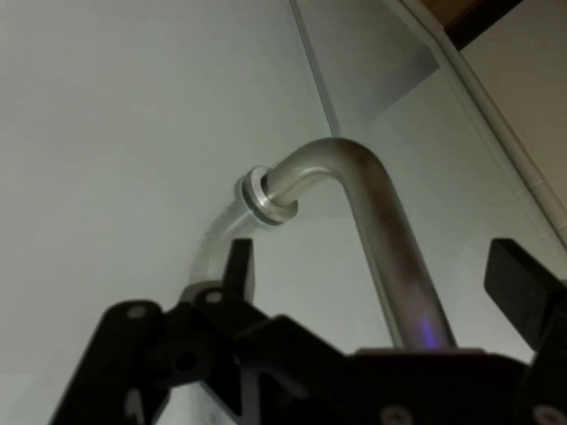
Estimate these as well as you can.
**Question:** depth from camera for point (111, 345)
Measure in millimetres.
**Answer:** Roughly 98 millimetres.

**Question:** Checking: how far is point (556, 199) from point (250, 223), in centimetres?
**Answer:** Around 88.9 centimetres, point to point.

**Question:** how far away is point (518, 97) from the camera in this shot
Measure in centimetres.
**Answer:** Close to 102.0 centimetres.

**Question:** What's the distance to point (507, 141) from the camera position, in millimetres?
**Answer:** That's 1001 millimetres.

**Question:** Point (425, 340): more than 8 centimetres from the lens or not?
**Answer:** Yes

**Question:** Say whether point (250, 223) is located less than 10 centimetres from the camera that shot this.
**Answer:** No

